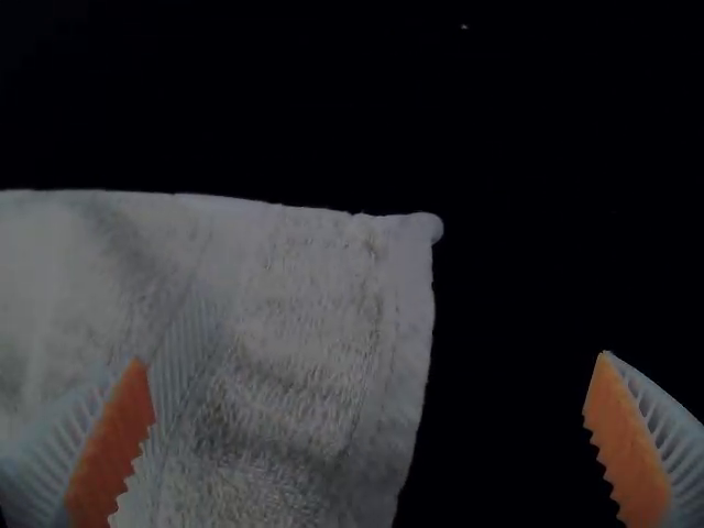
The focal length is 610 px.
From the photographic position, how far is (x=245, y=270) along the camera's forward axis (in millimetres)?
200

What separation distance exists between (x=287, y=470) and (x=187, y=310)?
6.5cm

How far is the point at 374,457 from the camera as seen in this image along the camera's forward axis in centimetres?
16.4

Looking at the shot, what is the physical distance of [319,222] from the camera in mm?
203

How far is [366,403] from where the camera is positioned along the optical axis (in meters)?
0.17

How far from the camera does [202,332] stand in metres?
0.19

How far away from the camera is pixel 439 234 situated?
0.19 metres

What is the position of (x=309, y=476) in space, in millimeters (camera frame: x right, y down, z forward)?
(-14, 57, 163)

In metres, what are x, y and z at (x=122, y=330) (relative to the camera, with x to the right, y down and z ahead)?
(-0.082, 0.019, 0.195)

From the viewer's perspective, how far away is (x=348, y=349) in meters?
0.18

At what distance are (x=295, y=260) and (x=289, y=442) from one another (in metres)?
0.06

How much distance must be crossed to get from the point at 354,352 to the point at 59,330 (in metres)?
0.12

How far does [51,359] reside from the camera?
0.20 meters

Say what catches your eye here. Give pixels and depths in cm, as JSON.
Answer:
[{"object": "towel", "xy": [296, 329], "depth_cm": 18.7}]

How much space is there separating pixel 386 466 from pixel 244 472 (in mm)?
41
